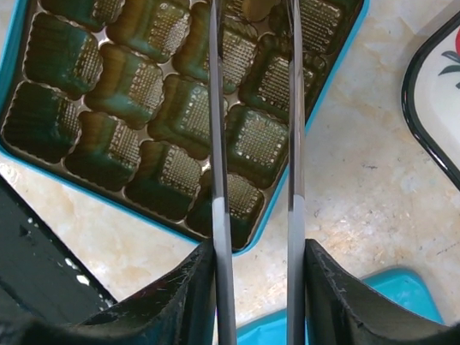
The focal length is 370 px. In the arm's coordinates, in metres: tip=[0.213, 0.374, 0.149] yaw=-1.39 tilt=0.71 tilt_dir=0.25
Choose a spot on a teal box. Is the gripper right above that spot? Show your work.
Teal box: pixel (2, 73)
Where the gripper would land: (271, 209)
Error right in the image ~ -0.162 m
Error up in the image ~ 0.079 m
Image right, in the arm's axes = (cos(yaw), sin(yaw)) = (cos(-1.39), sin(-1.39)) = (0.180, -0.984)
Image up, in the arm's axes = (-sin(yaw), cos(yaw)) = (0.984, 0.180)
Move = error right * image right + error up * image up = -0.162 * (0.180, -0.984) + 0.079 * (0.984, 0.180) = (0.049, 0.174) m
New position = tip + move = (0.213, 0.374) + (0.049, 0.174) = (0.262, 0.548) m
Distance to move = sqrt(0.049**2 + 0.174**2) = 0.181 m
Lined up (within 0.02 m)? 0.181 >= 0.02, so no
